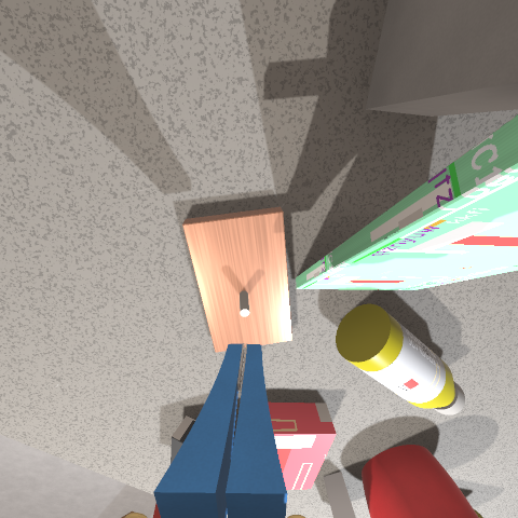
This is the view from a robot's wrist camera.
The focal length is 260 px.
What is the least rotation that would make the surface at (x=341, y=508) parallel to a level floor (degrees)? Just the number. 90
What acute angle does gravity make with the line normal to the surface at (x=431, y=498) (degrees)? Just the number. 87
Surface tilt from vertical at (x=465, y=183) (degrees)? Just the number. 0
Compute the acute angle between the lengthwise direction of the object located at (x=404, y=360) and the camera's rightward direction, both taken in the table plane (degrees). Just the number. 41
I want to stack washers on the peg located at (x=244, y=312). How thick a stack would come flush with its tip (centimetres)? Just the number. 2
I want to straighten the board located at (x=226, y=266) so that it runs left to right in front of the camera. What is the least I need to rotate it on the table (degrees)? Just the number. 83
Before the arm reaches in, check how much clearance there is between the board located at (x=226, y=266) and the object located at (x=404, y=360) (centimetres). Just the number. 3
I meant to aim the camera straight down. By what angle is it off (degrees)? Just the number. 26
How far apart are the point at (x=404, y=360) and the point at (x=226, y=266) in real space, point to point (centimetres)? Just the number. 13
